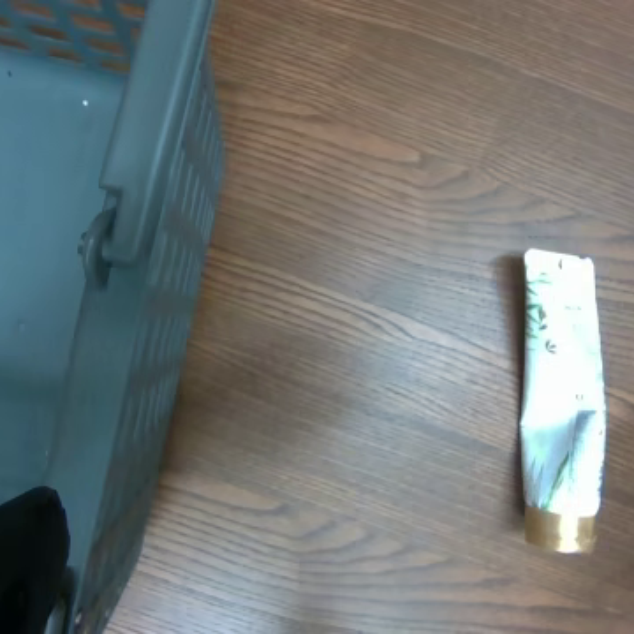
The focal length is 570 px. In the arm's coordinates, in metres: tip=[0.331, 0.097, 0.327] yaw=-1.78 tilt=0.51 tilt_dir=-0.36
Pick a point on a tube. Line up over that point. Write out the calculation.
Tube: at (564, 393)
Going straight down, the gripper lands at: (318, 383)
Gap right in the picture ≈ 0.171 m
Gap up in the picture ≈ -0.005 m
Picture right, in the arm's axes = (cos(yaw), sin(yaw)) = (cos(-1.78), sin(-1.78)) = (-0.208, -0.978)
Picture up, in the arm's axes = (-sin(yaw), cos(yaw)) = (0.978, -0.208)
Move = gap right × picture right + gap up × picture up = 0.171 × (-0.208, -0.978) + (-0.005) × (0.978, -0.208) = (-0.040, -0.166) m
Target = tip + move = (0.331, 0.097) + (-0.040, -0.166) = (0.291, -0.069) m
Distance to move = √((-0.040)² + (-0.166)²) = 0.171 m
Lined up to begin with (within 0.02 m)? 0.171 ≥ 0.02, so no
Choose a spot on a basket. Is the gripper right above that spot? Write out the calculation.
Basket: at (9, 141)
Going straight down, the gripper lands at: (318, 383)
Gap right in the picture ≈ -0.222 m
Gap up in the picture ≈ 0.172 m
Picture right, in the arm's axes = (cos(yaw), sin(yaw)) = (cos(-1.78), sin(-1.78)) = (-0.208, -0.978)
Picture up, in the arm's axes = (-sin(yaw), cos(yaw)) = (0.978, -0.208)
Move = gap right × picture right + gap up × picture up = -0.222 × (-0.208, -0.978) + 0.172 × (0.978, -0.208) = (0.214, 0.181) m
Target = tip + move = (0.331, 0.097) + (0.214, 0.181) = (0.545, 0.278) m
Distance to move = √(0.214² + 0.181²) = 0.280 m
Lined up (within 0.02 m)? 0.280 ≥ 0.02, so no
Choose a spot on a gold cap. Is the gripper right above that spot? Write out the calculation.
Gold cap: at (560, 534)
Going straight down, the gripper lands at: (318, 383)
Gap right in the picture ≈ 0.165 m
Gap up in the picture ≈ -0.100 m
Picture right, in the arm's axes = (cos(yaw), sin(yaw)) = (cos(-1.78), sin(-1.78)) = (-0.208, -0.978)
Picture up, in the arm's axes = (-sin(yaw), cos(yaw)) = (0.978, -0.208)
Move = gap right × picture right + gap up × picture up = 0.165 × (-0.208, -0.978) + (-0.100) × (0.978, -0.208) = (-0.132, -0.141) m
Target = tip + move = (0.331, 0.097) + (-0.132, -0.141) = (0.199, -0.044) m
Distance to move = √((-0.132)² + (-0.141)²) = 0.193 m
Lined up (within 0.02 m)? 0.193 ≥ 0.02, so no
